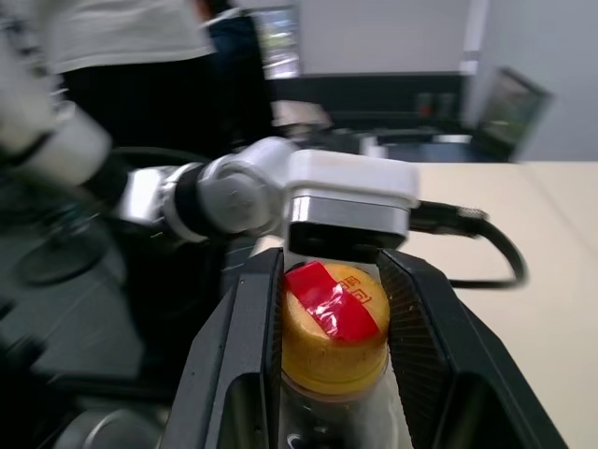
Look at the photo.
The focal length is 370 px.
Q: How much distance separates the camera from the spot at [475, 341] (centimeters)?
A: 6.3
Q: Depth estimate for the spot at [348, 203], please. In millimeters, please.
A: 113
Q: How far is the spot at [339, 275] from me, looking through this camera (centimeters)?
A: 9.6
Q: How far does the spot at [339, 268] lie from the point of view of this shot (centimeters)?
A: 9.9
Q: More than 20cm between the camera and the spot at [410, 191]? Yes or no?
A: No
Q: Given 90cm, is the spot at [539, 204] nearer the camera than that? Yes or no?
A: Yes
